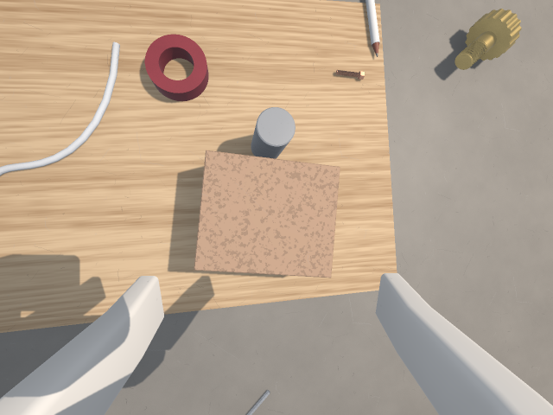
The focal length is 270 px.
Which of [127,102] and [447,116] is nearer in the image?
[127,102]

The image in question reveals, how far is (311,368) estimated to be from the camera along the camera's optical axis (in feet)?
0.955

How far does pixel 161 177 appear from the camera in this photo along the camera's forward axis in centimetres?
26.8

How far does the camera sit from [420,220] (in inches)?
12.42

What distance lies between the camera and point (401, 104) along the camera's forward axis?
31.5cm

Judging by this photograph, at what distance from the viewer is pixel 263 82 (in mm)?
287

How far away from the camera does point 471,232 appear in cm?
32.6

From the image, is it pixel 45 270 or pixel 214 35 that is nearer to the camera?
pixel 45 270

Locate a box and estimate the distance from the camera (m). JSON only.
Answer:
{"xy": [266, 216], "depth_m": 0.221}

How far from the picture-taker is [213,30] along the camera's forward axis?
279 millimetres

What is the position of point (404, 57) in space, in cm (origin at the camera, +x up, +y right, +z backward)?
(17.7, 15.2, -31.7)

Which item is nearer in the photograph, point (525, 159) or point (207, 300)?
point (207, 300)

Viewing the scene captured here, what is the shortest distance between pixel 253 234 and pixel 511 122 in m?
0.361

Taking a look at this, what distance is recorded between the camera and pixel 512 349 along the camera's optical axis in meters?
0.332

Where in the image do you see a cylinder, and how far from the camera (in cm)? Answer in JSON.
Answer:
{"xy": [272, 132], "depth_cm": 21.7}

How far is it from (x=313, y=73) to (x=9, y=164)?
30.7 centimetres

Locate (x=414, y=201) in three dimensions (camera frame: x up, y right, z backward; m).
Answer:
(0.007, 0.162, -0.315)

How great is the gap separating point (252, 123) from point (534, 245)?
0.382 meters

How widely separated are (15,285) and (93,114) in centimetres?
17.4

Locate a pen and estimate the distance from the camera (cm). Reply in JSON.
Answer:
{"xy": [372, 25], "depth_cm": 29.9}

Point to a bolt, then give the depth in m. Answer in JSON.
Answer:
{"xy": [351, 73], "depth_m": 0.297}
